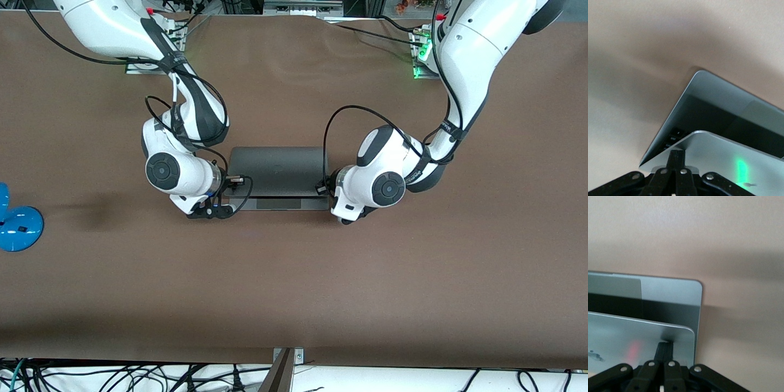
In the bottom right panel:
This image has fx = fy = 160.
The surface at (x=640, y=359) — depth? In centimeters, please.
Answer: About 18.9 cm.
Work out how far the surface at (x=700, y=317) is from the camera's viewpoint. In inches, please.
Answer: 9.1 in from the camera.
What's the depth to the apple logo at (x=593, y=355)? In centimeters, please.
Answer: Somewhere near 20.6 cm.
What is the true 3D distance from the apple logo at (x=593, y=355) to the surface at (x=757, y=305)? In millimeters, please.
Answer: approx 231 mm
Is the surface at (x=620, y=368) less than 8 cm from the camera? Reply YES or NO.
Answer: NO
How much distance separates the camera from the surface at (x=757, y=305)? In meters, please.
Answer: 0.213 m, roughly.
